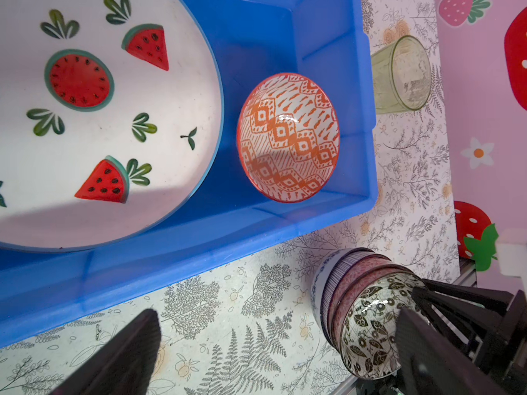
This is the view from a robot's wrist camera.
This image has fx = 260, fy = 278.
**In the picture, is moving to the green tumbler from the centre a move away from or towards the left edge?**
Away from

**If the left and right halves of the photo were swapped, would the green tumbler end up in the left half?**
Yes

